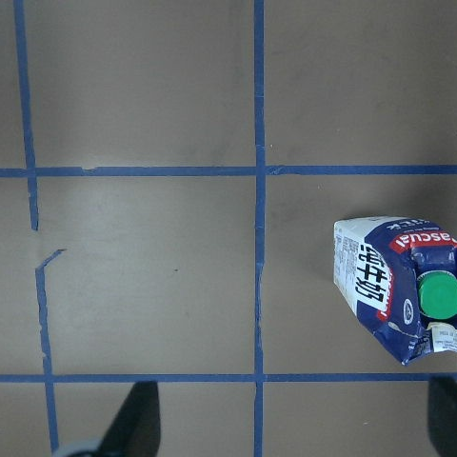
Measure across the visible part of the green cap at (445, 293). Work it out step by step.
Physical size ≈ 3.2 cm
Opposite edges: (445, 271), (445, 318)
Size in pixels = 318 - 271 = 47 px
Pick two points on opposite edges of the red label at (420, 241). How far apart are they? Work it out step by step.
Physical size ≈ 4.5 cm
Opposite edges: (389, 244), (452, 238)
Size in pixels = √((452 - 389)² + (244 - 238)²) = 63 px
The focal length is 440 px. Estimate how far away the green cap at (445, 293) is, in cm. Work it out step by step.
Distance from the camera = focal length · physical size / size in pixels = 440 · 3.2 / 47 = 30.0 cm
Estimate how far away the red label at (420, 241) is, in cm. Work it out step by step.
Distance from the camera = focal length · physical size / size in pixels = 440 · 4.5 / 63 = 31.4 cm
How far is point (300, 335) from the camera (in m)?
0.508
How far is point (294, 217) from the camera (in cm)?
48.4
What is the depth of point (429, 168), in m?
0.476
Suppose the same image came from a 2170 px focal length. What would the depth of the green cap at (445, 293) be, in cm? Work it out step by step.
Distance from the camera = focal length · physical size / size in pixels = 2170 · 3.2 / 47 = 147.7 cm
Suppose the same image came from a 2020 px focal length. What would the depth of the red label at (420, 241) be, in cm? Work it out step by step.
Distance from the camera = focal length · physical size / size in pixels = 2020 · 4.5 / 63 = 144.3 cm
